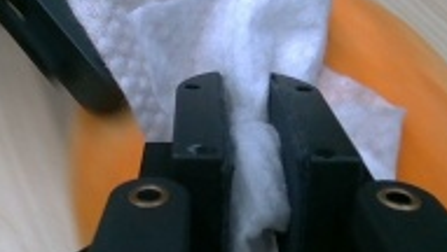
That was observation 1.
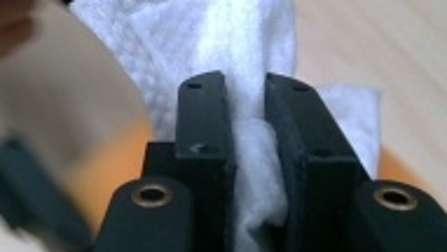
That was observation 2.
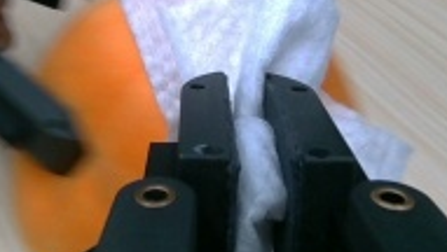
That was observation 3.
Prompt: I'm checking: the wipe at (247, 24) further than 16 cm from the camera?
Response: No

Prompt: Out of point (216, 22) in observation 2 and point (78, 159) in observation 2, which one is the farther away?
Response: point (78, 159) in observation 2

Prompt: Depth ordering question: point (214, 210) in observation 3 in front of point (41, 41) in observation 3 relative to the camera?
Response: Yes

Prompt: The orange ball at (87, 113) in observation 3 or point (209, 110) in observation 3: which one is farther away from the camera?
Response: orange ball at (87, 113) in observation 3

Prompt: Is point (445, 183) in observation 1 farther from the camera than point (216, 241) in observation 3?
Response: Yes

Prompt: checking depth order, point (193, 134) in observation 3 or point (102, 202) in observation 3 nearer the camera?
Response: point (193, 134) in observation 3

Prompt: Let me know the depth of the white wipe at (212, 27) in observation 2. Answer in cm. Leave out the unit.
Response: 12.2

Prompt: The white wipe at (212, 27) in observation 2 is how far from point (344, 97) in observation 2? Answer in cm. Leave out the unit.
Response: 3.6

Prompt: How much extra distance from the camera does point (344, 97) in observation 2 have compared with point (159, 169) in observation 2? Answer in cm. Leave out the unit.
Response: 3.9

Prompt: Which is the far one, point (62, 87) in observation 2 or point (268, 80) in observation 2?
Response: point (62, 87) in observation 2

